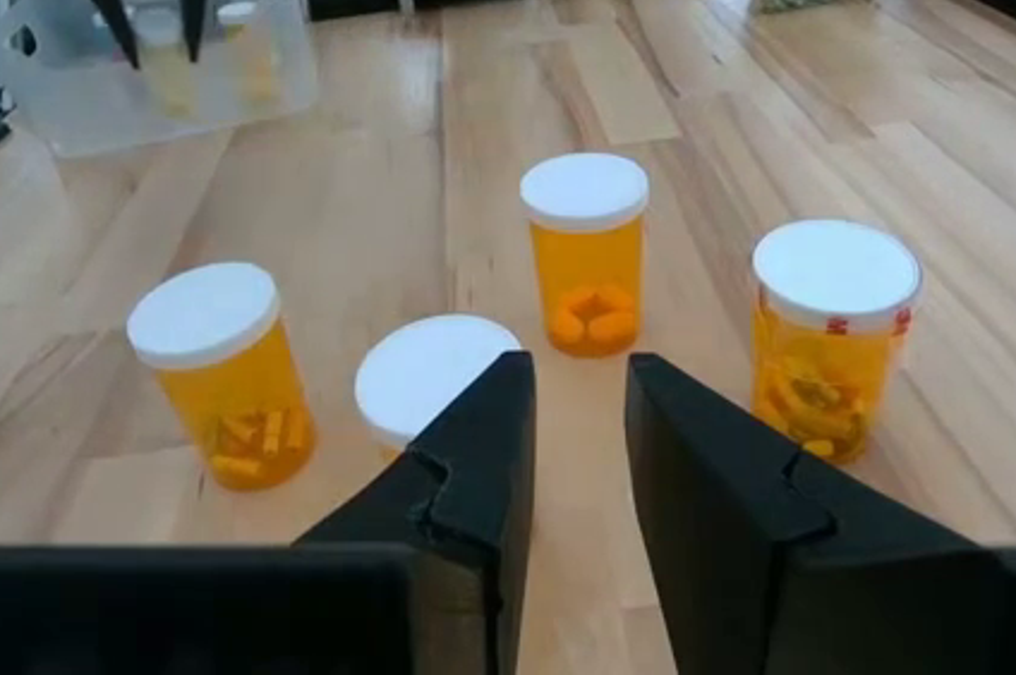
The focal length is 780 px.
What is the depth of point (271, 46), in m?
0.504
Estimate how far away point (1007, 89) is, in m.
0.454
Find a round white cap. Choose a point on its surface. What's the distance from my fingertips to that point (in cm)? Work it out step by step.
Where the fingertips would meet: at (586, 381), depth ≈ 10.9 cm
Round white cap: at (581, 187), depth ≈ 27.2 cm
Ahead = object depth - fingertip depth = 27.2 - 10.9 = 16.3 cm
Right of the fingertips ≈ 1.4 cm
Down from the fingertips ≈ -4.0 cm
Straight-line distance = sqrt(ahead^2 + right^2 + down^2) = sqrt(16.3^2 + 1.4^2 + (-4.0)^2) = 16.8 cm
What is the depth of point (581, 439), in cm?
26.9
